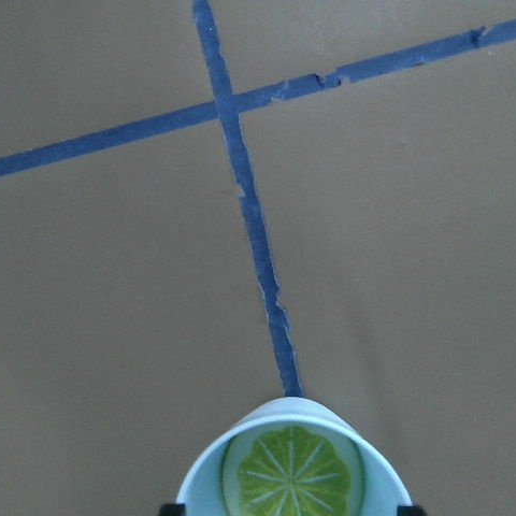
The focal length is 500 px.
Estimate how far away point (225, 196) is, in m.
0.250
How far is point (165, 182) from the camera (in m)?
0.253
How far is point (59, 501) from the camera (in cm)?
24.5
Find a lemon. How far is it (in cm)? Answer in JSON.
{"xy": [284, 468], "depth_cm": 20.4}
